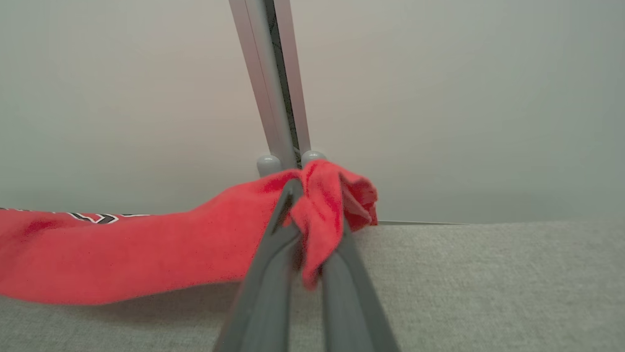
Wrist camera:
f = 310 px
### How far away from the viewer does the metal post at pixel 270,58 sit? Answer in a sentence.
The metal post at pixel 270,58 sits about 15.0in away.

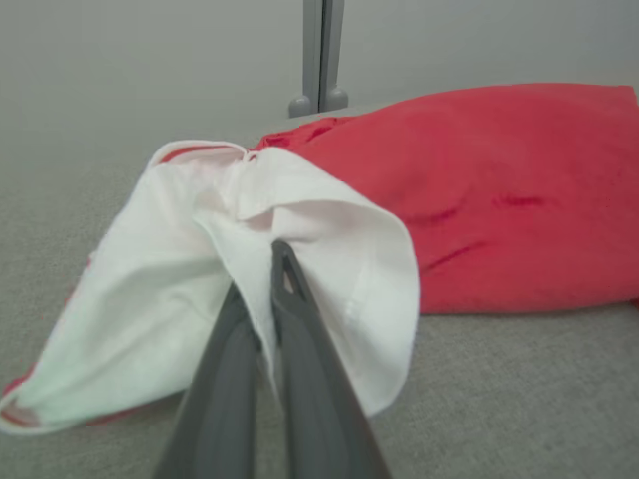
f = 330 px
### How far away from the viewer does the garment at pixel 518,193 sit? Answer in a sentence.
The garment at pixel 518,193 sits about 7.2in away.

